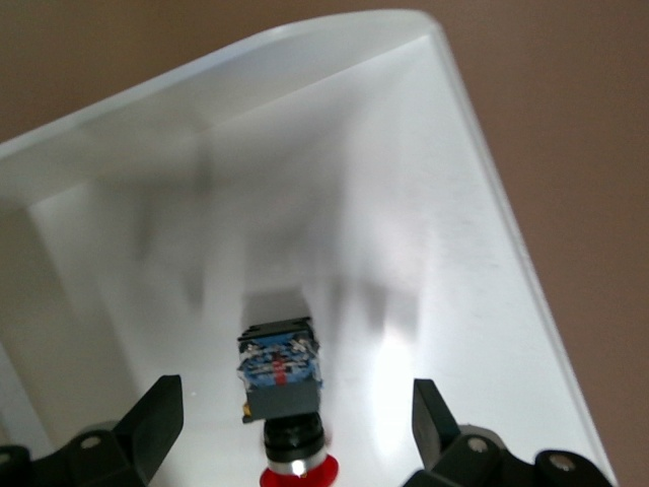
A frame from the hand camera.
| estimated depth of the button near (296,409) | 19.1 cm |
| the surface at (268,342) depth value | 19.5 cm |
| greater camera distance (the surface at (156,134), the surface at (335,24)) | the surface at (156,134) |
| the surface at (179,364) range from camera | 22.1 cm |
